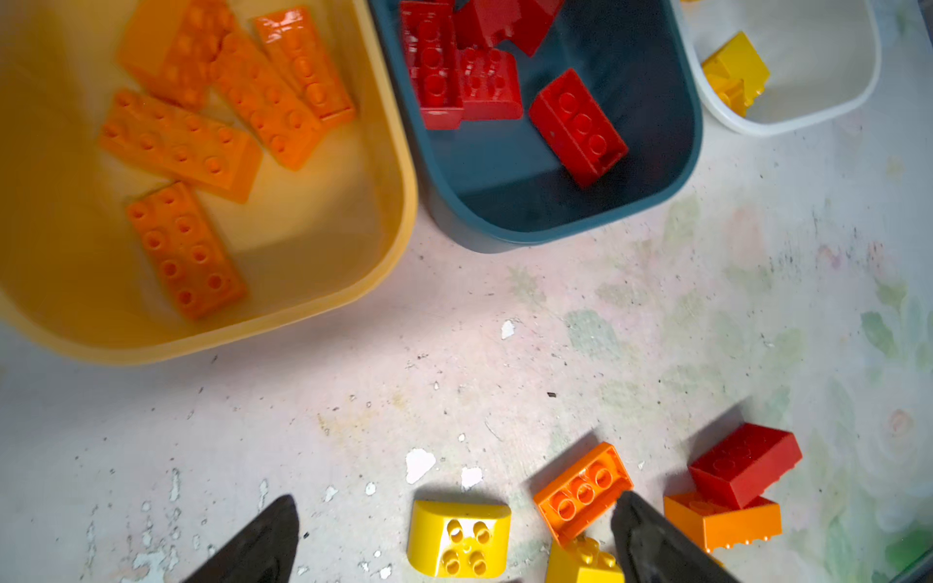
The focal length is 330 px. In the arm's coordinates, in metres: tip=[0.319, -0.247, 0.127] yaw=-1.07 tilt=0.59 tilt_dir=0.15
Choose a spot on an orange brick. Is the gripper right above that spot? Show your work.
Orange brick: at (250, 86)
Going straight down, the gripper lands at: (410, 418)
Gap right in the image ≈ -0.091 m
Gap up in the image ≈ 0.177 m
Image right, in the arm's axes = (cos(yaw), sin(yaw)) = (cos(-1.07), sin(-1.07)) = (0.480, -0.877)
Image up, in the arm's axes = (-sin(yaw), cos(yaw)) = (0.877, 0.480)
Move = gap right · image right + gap up · image up = -0.091 · (0.480, -0.877) + 0.177 · (0.877, 0.480) = (0.112, 0.165) m
New position = tip + move = (0.319, -0.247) + (0.112, 0.165) = (0.431, -0.082) m
Distance to move = √(0.112² + 0.165²) = 0.199 m
Lined up (within 0.02 m)? 0.199 ≥ 0.02, so no
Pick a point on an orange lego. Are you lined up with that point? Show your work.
Orange lego: at (199, 276)
Going straight down, the gripper lands at: (410, 418)
Gap right in the image ≈ -0.115 m
Gap up in the image ≈ 0.080 m
Image right, in the arm's axes = (cos(yaw), sin(yaw)) = (cos(-1.07), sin(-1.07)) = (0.480, -0.877)
Image up, in the arm's axes = (-sin(yaw), cos(yaw)) = (0.877, 0.480)
Move = gap right · image right + gap up · image up = -0.115 · (0.480, -0.877) + 0.080 · (0.877, 0.480) = (0.015, 0.139) m
New position = tip + move = (0.319, -0.247) + (0.015, 0.139) = (0.334, -0.108) m
Distance to move = √(0.015² + 0.139²) = 0.140 m
Lined up (within 0.02 m)? 0.140 ≥ 0.02, so no
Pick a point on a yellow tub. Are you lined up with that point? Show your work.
Yellow tub: at (316, 239)
Going straight down, the gripper lands at: (410, 418)
Gap right in the image ≈ -0.058 m
Gap up in the image ≈ 0.104 m
Image right, in the arm's axes = (cos(yaw), sin(yaw)) = (cos(-1.07), sin(-1.07)) = (0.480, -0.877)
Image up, in the arm's axes = (-sin(yaw), cos(yaw)) = (0.877, 0.480)
Move = gap right · image right + gap up · image up = -0.058 · (0.480, -0.877) + 0.104 · (0.877, 0.480) = (0.063, 0.101) m
New position = tip + move = (0.319, -0.247) + (0.063, 0.101) = (0.382, -0.146) m
Distance to move = √(0.063² + 0.101²) = 0.119 m
Lined up (within 0.02 m)? 0.119 ≥ 0.02, so no
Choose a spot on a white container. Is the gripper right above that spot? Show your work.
White container: at (814, 39)
Going straight down, the gripper lands at: (410, 418)
Gap right in the image ≈ 0.281 m
Gap up in the image ≈ 0.246 m
Image right, in the arm's axes = (cos(yaw), sin(yaw)) = (cos(-1.07), sin(-1.07)) = (0.480, -0.877)
Image up, in the arm's axes = (-sin(yaw), cos(yaw)) = (0.877, 0.480)
Move = gap right · image right + gap up · image up = 0.281 · (0.480, -0.877) + 0.246 · (0.877, 0.480) = (0.351, -0.128) m
New position = tip + move = (0.319, -0.247) + (0.351, -0.128) = (0.670, -0.375) m
Distance to move = √(0.351² + (-0.128)²) = 0.374 m
Lined up (within 0.02 m)? 0.374 ≥ 0.02, so no
